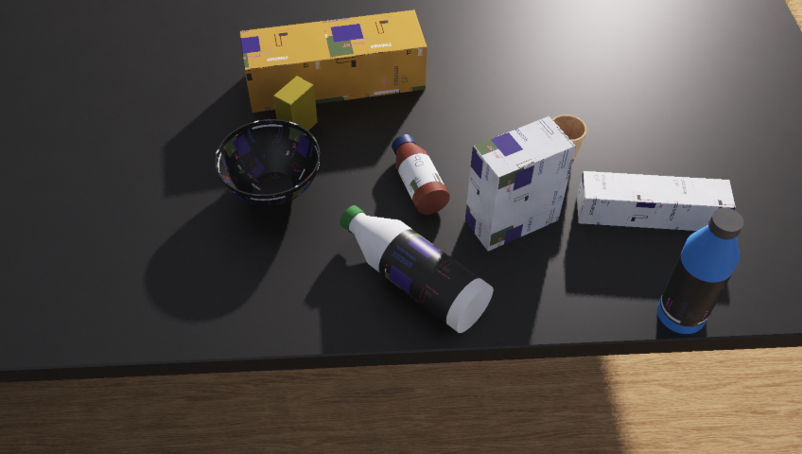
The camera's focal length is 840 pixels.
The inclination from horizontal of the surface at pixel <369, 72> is 90°.
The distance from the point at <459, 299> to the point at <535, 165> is 17.0 cm.
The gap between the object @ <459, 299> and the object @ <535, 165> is 6.0 cm.
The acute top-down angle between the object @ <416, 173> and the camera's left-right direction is 69°.
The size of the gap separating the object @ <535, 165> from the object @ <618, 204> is 2.5 cm.
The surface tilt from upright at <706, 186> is 90°.
